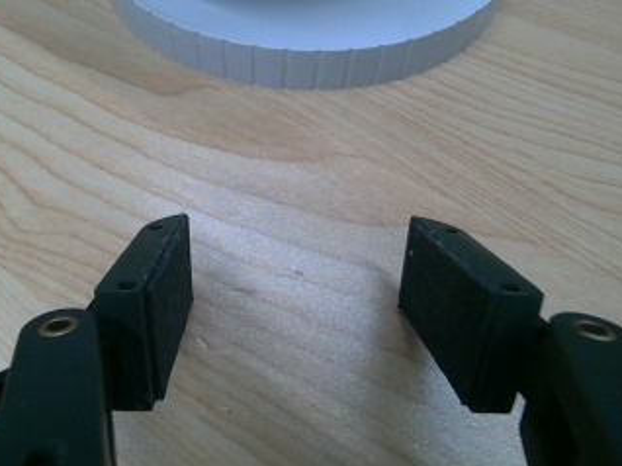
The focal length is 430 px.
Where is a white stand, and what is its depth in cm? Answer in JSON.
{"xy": [268, 44], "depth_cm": 13.4}
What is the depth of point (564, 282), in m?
0.110
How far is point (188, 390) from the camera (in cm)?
9.7
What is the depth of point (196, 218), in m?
0.119
